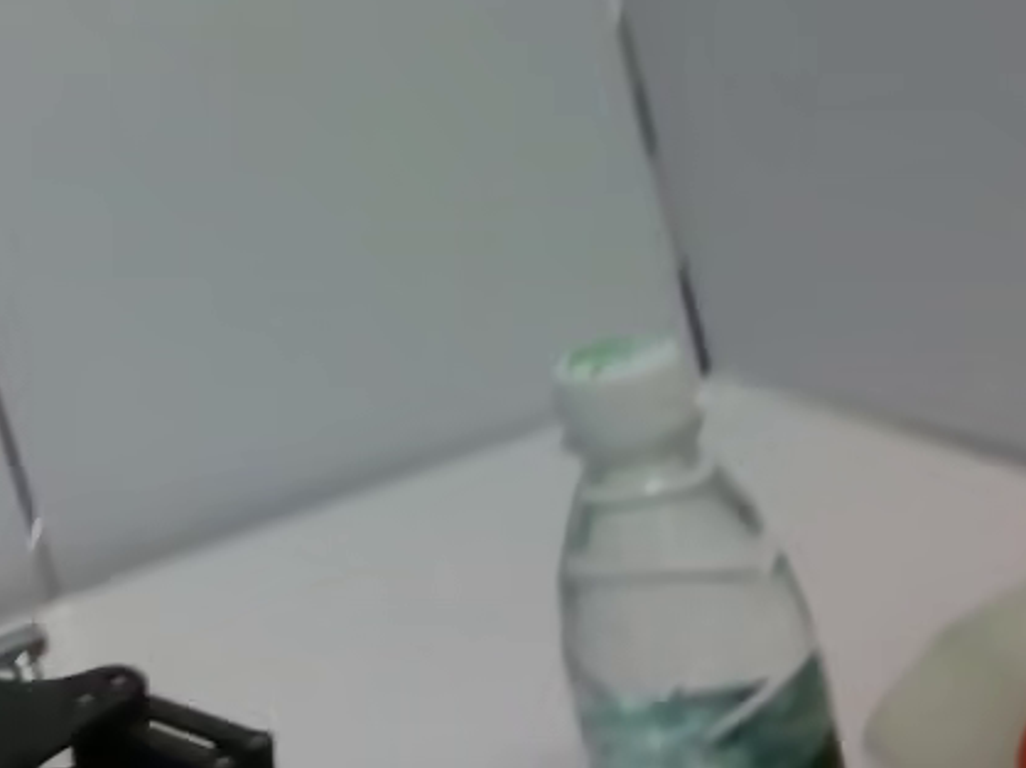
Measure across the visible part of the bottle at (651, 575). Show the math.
Real size ≈ 5.0 cm
Endpoints: (560, 596), (776, 548)
Size in the image = √((776 - 560)² + (596 - 548)²) = 221 px
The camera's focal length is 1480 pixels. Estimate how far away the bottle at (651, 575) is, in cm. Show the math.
Distance from the camera = focal length · real size / size in the image = 1480 · 5.0 / 221 = 33.5 cm
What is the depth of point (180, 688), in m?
0.638
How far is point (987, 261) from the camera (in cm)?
64.0
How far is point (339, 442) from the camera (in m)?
0.839
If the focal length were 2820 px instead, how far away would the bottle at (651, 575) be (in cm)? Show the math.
Distance from the camera = focal length · real size / size in the image = 2820 · 5.0 / 221 = 63.8 cm
